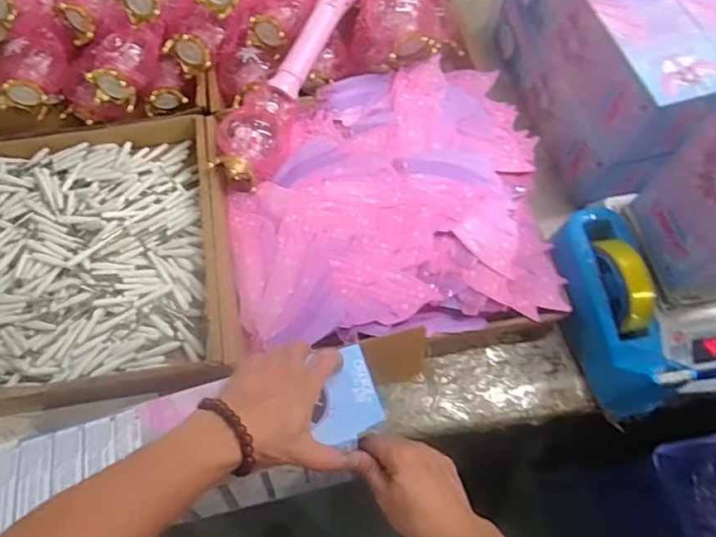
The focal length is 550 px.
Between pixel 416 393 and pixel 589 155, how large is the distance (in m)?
0.35

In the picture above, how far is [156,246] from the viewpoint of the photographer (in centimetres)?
68.0

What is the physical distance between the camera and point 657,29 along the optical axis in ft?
1.96

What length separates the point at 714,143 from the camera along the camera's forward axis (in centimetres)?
51.7

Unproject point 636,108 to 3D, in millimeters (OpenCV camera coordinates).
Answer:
(282, -166, 581)

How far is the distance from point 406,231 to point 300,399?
0.24 metres

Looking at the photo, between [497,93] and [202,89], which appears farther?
[497,93]

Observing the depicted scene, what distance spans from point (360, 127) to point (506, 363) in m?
0.34

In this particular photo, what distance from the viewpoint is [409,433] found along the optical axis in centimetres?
62.9

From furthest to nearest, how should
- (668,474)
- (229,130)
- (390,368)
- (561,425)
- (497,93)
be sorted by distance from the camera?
1. (561,425)
2. (497,93)
3. (668,474)
4. (229,130)
5. (390,368)

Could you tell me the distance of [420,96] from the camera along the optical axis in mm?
714

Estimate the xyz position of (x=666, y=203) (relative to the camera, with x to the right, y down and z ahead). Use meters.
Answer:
(0.315, -0.070, 0.600)

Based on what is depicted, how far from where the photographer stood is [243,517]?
4.099ft

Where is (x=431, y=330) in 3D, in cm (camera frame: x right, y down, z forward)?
(7.7, 6.4, 62.2)

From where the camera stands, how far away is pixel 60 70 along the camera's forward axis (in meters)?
0.67

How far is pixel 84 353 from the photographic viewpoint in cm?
61.5

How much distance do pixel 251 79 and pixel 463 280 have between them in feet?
1.30

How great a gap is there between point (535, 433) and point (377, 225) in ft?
2.91

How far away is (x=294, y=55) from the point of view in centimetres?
69.8

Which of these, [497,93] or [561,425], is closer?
[497,93]

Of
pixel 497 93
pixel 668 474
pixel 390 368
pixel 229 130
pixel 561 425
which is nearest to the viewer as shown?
pixel 390 368

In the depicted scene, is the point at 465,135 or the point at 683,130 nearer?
the point at 683,130

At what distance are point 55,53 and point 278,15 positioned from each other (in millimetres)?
302
